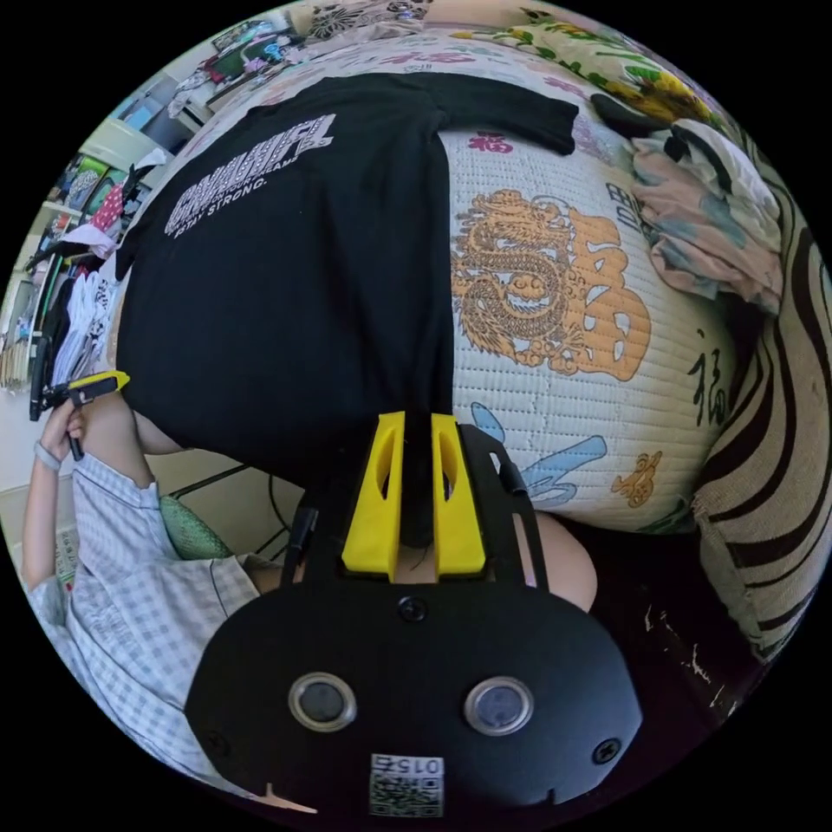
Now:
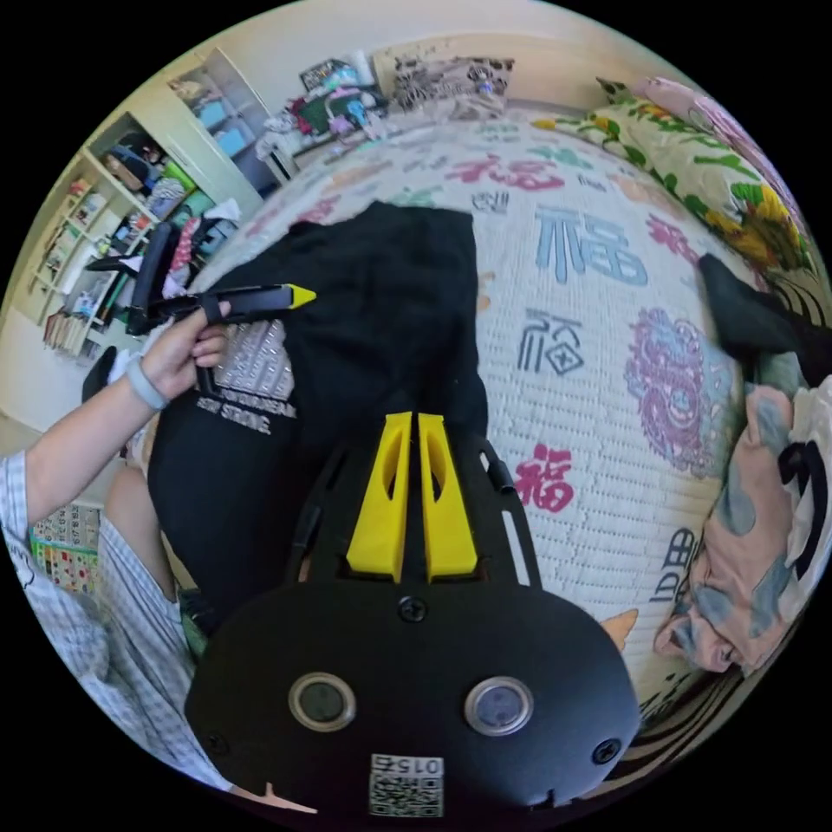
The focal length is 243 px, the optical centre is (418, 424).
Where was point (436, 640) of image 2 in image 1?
on the gripper
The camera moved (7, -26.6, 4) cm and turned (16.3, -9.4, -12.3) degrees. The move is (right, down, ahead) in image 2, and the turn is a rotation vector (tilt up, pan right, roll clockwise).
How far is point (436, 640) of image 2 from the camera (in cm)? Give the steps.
Match in image 1: it moves with the camera, so can't triangulate
Estimated depth ≈ 3.9 cm
